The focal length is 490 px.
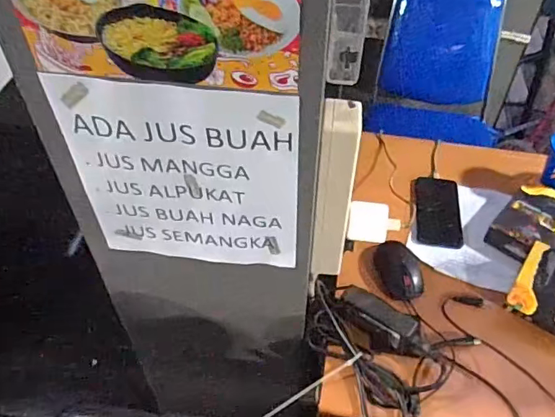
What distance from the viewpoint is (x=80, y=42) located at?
380mm

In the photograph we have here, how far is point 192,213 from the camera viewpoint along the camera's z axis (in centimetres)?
50.6

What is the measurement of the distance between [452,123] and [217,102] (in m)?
1.446

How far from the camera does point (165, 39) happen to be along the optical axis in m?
0.364

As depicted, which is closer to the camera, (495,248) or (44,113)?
(44,113)

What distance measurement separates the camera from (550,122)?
1838 mm

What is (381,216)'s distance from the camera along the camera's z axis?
612 millimetres

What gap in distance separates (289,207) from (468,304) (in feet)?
1.274

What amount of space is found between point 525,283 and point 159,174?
20.70 inches

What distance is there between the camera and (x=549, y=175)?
0.828 meters

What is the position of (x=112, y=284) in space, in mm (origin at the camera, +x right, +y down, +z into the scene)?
(-209, 97, 642)

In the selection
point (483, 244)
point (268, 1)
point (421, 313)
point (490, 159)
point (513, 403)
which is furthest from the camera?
point (490, 159)

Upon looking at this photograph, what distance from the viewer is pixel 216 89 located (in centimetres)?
38.8

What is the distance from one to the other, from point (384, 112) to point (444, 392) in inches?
48.20

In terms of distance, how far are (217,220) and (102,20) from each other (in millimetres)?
216

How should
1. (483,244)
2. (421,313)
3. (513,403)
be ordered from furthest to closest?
(483,244)
(421,313)
(513,403)

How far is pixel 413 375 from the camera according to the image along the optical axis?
0.640m

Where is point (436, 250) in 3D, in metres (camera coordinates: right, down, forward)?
(0.260, 0.068, 0.792)

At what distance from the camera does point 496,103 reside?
1.843 metres

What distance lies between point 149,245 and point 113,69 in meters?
0.222

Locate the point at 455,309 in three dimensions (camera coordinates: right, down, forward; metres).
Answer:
(0.261, 0.149, 0.711)

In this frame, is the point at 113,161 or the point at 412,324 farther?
the point at 412,324

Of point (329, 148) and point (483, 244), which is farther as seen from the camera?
point (483, 244)
